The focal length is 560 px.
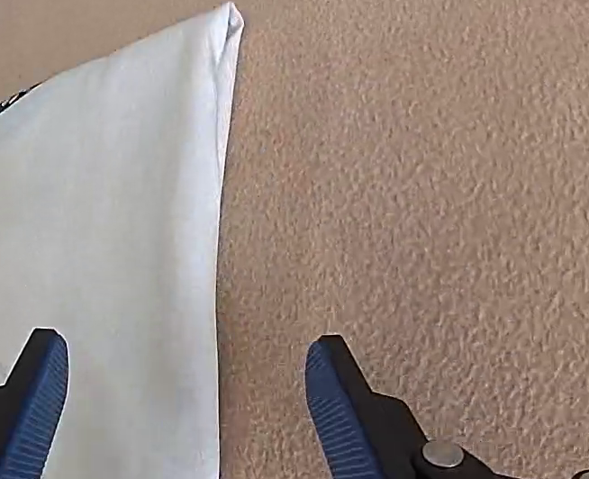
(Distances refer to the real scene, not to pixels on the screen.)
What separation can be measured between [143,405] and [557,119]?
145mm

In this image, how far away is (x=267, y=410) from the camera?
15.3 centimetres

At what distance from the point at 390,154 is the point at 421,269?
35 mm

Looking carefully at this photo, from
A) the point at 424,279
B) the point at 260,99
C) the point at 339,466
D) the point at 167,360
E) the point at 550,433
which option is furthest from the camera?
the point at 260,99

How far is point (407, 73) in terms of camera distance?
0.16 m

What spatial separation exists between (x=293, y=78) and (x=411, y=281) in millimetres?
80

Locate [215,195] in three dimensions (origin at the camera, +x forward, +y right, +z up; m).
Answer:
(0.179, -0.025, 0.014)

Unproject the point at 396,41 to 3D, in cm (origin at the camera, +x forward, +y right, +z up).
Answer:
(16.3, 3.3, 6.0)

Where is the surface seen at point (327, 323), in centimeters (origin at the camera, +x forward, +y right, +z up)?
(15.2, 0.9, -2.3)

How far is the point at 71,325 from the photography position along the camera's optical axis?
0.18 meters

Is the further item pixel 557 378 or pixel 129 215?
pixel 129 215

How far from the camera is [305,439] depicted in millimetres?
145

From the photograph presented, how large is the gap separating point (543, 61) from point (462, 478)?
0.11 meters

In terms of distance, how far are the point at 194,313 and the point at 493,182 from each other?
0.09 meters

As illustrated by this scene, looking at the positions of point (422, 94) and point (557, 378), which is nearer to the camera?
point (557, 378)

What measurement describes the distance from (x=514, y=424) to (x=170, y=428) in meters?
0.10

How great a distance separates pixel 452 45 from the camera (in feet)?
0.50

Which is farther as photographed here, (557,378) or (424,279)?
(424,279)

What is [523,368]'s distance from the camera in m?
0.12

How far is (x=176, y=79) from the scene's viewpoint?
0.631 feet

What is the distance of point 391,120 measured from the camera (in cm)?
15.8

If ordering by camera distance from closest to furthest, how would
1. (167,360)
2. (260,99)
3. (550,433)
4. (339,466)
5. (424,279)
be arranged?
(339,466) < (550,433) < (424,279) < (167,360) < (260,99)

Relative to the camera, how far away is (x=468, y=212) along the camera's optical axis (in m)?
0.14
